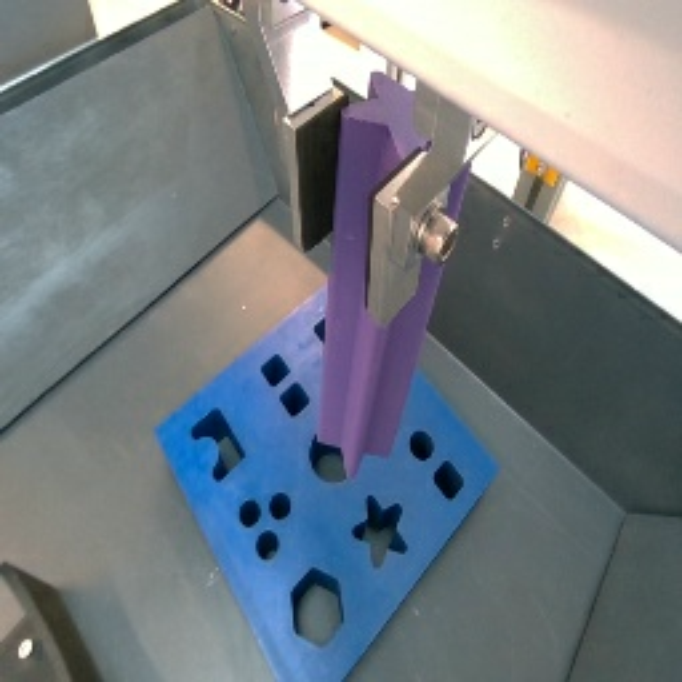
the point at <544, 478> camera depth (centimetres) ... 42.5
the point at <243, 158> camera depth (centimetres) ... 57.0
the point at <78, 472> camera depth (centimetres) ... 41.9
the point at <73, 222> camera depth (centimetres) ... 46.6
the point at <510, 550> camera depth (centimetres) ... 39.4
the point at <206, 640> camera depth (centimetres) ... 35.8
